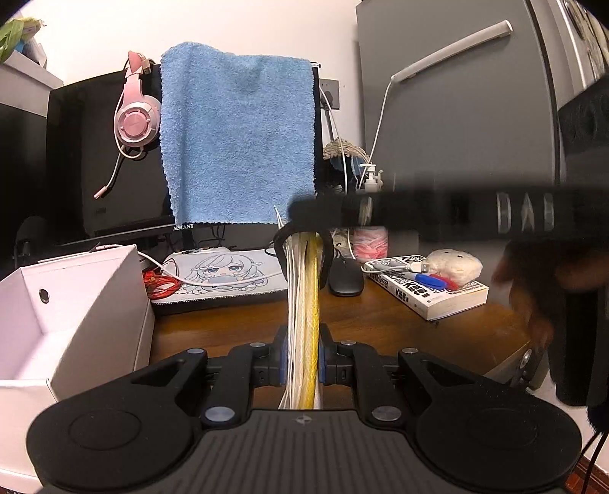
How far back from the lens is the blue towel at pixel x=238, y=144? 49.2 cm
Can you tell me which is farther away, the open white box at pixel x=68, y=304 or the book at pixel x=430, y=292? the book
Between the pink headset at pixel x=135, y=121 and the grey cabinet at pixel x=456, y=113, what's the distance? 54.1 cm
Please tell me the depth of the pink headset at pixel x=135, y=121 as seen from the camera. 37.5 cm
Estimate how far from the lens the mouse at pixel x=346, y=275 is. 44.4 cm
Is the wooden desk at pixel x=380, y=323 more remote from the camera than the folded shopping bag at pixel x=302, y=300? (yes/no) yes
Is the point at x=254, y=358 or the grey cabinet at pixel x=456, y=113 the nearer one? the point at x=254, y=358
